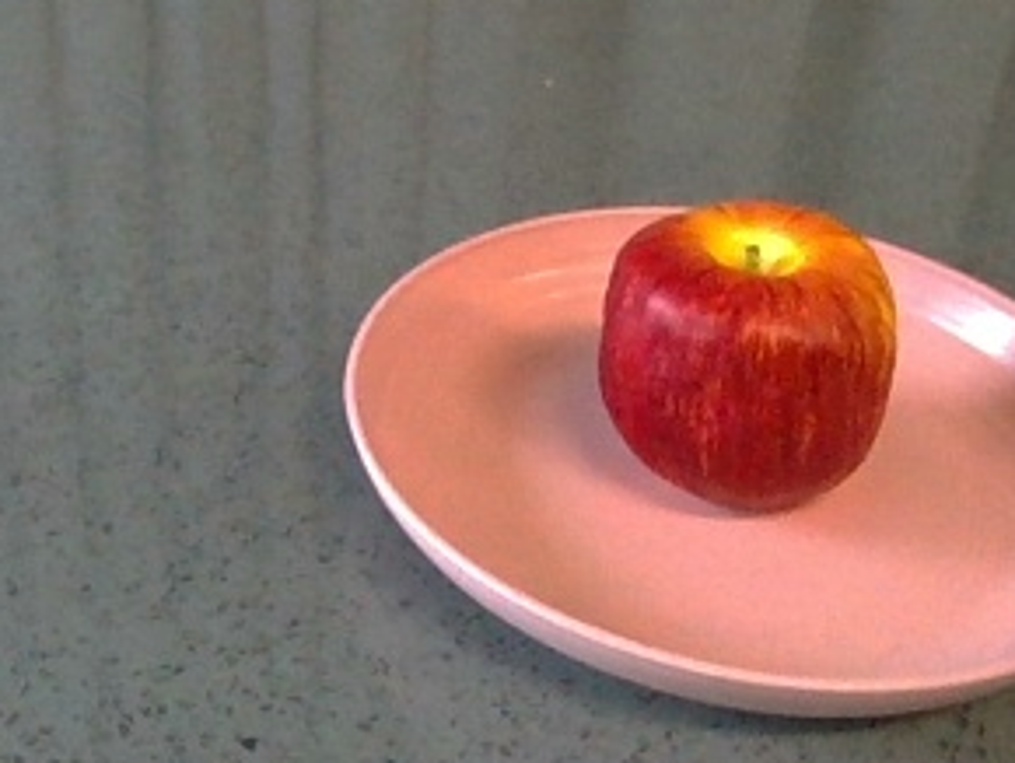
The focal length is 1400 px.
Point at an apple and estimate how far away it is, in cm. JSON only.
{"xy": [754, 348], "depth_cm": 30.1}
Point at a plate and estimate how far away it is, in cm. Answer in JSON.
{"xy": [477, 505], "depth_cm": 33.7}
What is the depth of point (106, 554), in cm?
32.8
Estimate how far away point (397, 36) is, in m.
0.641
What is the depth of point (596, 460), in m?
0.356
